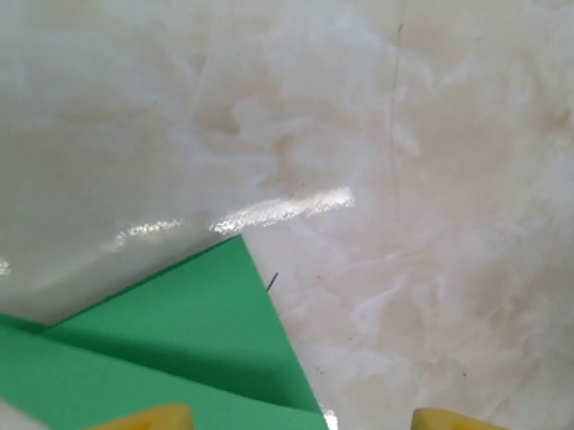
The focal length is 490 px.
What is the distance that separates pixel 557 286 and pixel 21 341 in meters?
0.208

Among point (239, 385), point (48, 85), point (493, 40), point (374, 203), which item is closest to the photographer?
point (48, 85)

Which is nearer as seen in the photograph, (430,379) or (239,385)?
(239,385)

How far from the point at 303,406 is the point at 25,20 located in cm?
13.9

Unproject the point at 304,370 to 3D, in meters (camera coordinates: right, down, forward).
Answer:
(0.006, 0.053, 0.164)

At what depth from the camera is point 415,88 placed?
0.180 meters

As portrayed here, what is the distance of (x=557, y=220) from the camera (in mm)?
212

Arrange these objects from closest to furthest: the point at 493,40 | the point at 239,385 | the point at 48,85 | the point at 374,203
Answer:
1. the point at 48,85
2. the point at 239,385
3. the point at 374,203
4. the point at 493,40

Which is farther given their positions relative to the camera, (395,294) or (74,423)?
(395,294)

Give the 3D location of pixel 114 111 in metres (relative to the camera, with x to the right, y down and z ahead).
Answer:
(-0.047, -0.028, 0.139)

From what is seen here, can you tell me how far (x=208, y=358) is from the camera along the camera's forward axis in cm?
15.0

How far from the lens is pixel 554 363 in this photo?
0.703 ft

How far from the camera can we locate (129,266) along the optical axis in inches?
5.54

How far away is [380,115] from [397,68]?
1.8 cm

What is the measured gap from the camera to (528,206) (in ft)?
0.672

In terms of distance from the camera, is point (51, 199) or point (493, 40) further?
point (493, 40)

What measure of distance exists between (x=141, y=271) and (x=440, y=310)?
0.113m

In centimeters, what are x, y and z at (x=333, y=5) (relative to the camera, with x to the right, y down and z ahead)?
(1.5, -6.9, 16.6)

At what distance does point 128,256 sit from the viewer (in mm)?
141

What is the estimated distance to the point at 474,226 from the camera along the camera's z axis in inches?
7.59

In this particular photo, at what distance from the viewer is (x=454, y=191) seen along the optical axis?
18.9cm

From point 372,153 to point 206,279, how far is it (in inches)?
2.84

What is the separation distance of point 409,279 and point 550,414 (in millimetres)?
106
